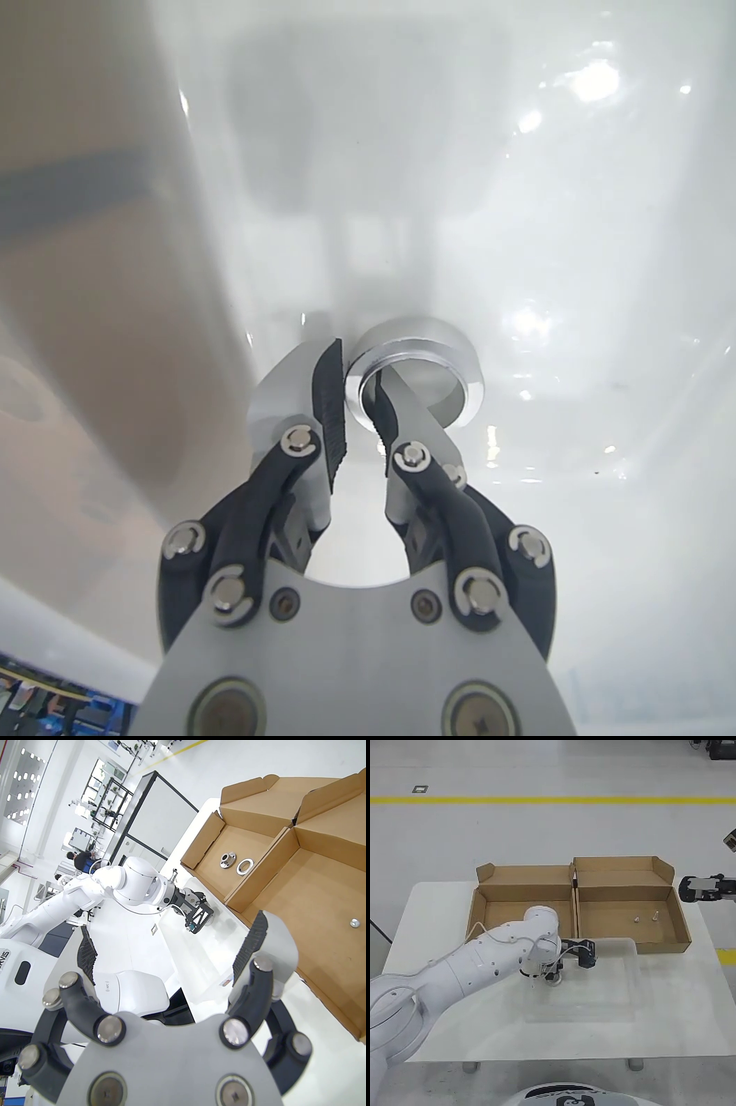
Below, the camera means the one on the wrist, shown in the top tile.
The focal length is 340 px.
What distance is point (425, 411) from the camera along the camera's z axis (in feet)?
0.344

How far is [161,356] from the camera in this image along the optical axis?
8.8 cm

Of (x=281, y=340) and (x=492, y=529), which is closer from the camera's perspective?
(x=492, y=529)

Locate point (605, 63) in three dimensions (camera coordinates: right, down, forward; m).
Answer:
(0.055, -0.070, 0.072)

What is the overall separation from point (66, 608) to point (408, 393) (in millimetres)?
100

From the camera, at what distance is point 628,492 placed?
0.163 m

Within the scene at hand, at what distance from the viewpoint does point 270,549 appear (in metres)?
0.069

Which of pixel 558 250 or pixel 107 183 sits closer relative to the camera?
pixel 107 183

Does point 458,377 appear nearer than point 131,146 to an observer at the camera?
No

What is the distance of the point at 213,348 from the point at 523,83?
0.114 meters

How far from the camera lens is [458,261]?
10.1cm

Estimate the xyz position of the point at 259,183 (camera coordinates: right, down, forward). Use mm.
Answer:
(-30, -51, 91)

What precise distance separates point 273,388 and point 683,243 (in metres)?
0.127

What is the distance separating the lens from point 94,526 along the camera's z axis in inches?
2.65

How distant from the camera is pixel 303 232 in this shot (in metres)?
0.098

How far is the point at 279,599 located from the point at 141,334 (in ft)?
0.226

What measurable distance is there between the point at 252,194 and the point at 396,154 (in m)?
0.041

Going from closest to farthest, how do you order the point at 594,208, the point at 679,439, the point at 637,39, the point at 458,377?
the point at 637,39, the point at 594,208, the point at 458,377, the point at 679,439

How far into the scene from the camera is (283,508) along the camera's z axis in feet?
0.248

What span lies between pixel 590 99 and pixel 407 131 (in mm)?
44

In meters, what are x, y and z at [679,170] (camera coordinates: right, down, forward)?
(0.082, -0.052, 0.083)

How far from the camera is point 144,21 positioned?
0.068m

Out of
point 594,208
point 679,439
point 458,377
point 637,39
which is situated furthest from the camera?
point 679,439
